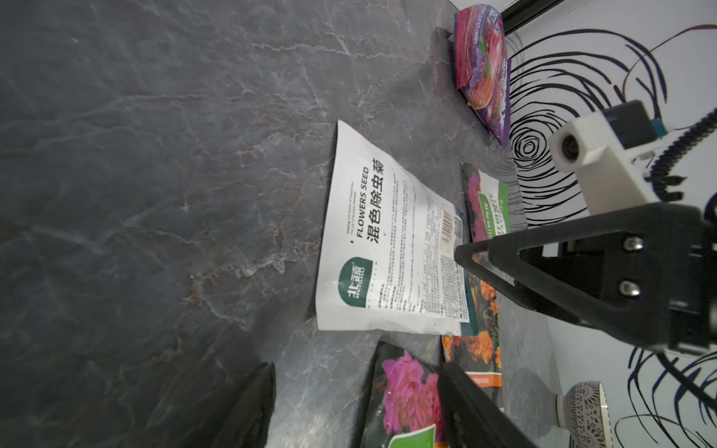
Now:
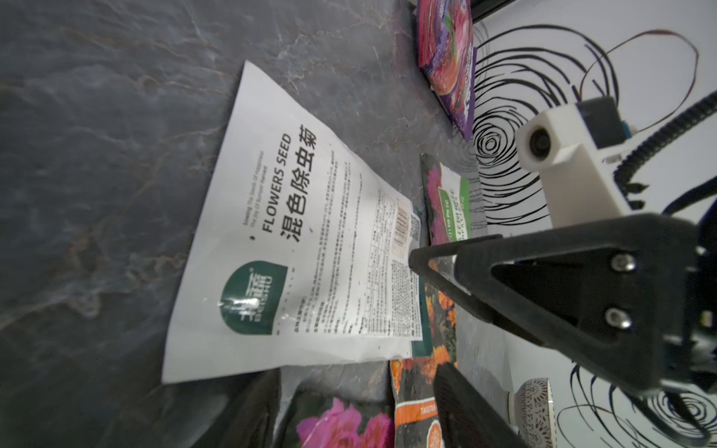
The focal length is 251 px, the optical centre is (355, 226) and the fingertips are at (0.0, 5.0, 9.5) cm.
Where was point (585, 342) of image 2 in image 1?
[601, 308]
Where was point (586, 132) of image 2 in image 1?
[613, 135]
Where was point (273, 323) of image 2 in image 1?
[366, 299]
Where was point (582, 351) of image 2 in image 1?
[597, 314]
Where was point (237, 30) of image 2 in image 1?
[335, 93]
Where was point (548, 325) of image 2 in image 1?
[568, 295]
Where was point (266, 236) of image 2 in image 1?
[359, 240]
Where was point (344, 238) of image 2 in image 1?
[406, 239]
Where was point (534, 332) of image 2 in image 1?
[556, 300]
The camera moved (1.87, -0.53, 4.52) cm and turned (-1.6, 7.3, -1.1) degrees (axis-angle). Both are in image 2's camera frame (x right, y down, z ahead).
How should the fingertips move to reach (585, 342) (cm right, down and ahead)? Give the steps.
Match in image 1: (601, 308)
Lens distortion: small
Corrected for the turn = (601, 308) rotated by (1.6, -7.3, 1.1) degrees = (542, 296)
Disparity in y = 296 - 342 = -46 px
Pixels from centre = 296 - 226 = 70 px
Depth = (focal length * move down - pixels from centre * move ahead) / disparity = (251 * (-0.53) - 70 * 4.52) / (-46) = (-133.03 - 316.4) / (-46) = -449.43 / (-46) = 9.8 cm
Right of the camera ≈ 9.0 cm
Down from the camera ≈ 4.2 cm
From the fingertips = (right, down, depth) - fingertips = (9.0, 4.2, 9.8) - (0.0, 5.0, 9.5) = (9.0, -0.8, 0.3) cm
Is that point where the fingertips would close? no
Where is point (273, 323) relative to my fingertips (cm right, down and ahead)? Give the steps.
Match in image 1: (366, 299)
Lens distortion: small
Corrected for the turn = (366, 299) rotated by (1.6, -7.3, 1.1) degrees = (333, 292)
Disparity in x = 333 - 273 = 60 px
Pixels from centre = 333 - 355 = -22 px
Depth = (focal length * move right - pixels from centre * move ahead) / disparity = (251 * 1.87 - (-22) * 4.52) / 60 = (469.37 - (-99.44)) / 60 = 568.81 / 60 = 9.5 cm
Right of the camera ≈ -3.1 cm
Down from the camera ≈ 3.4 cm
From the fingertips = (right, down, depth) - fingertips = (-3.1, 3.4, 9.5) - (0.0, 5.0, 9.5) = (-3.1, -1.6, 0.0) cm
Is that point where the fingertips would close? maybe
